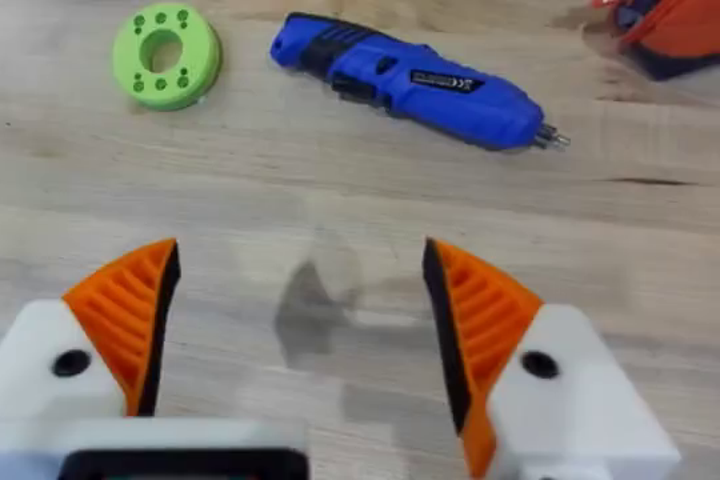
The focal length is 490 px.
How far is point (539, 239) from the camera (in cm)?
36.2
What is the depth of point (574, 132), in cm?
36.6
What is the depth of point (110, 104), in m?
0.423
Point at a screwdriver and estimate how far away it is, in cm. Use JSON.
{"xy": [414, 87], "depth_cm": 34.6}
